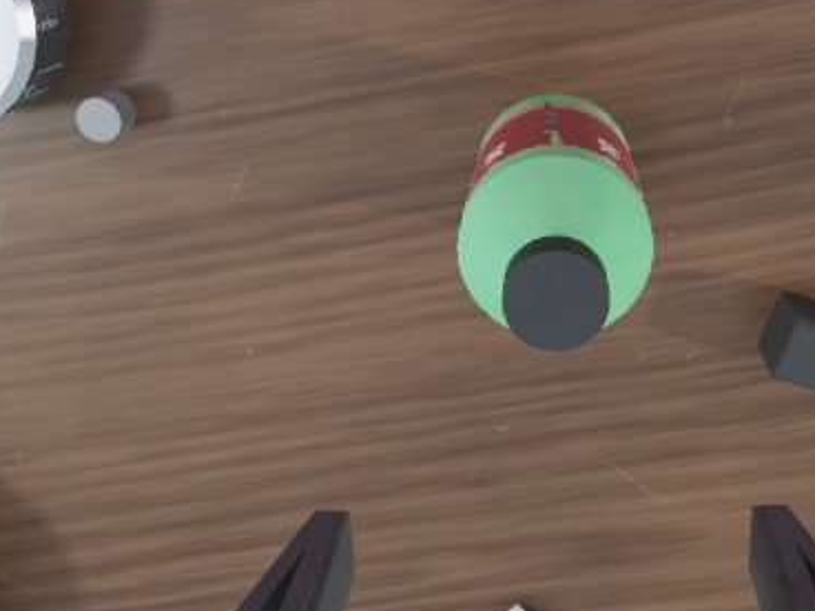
Query: how far is the bottle near (x=554, y=224) in front of gripper along the direction its pointing
I need it in centimeters.
Result: approximately 12.9 centimeters
Query: In the image, to point at the bottle near (x=554, y=224), up or down for the end effector?
Result: up
Query: In 3D, how far are the fingertips from the cap near (x=105, y=116) (centimeters)?
Result: approximately 28.6 centimeters
Query: Please report the left/right offset of the bottle near (x=554, y=224) from the gripper. I need it in centimeters.
Result: right: 0.1 centimeters
Query: On which side, left or right, of the fingers is the charger near (x=813, y=344)?
Result: right
Query: What is the two-direction offset between the gripper axis and the spot at pixel (x=685, y=547) (centimeters)?
Result: right: 6.2 centimeters / down: 18.0 centimeters
Query: how much further does the gripper need to advance to be level with the spot at pixel (x=685, y=547)
I need it in centimeters.
Result: approximately 24.8 centimeters
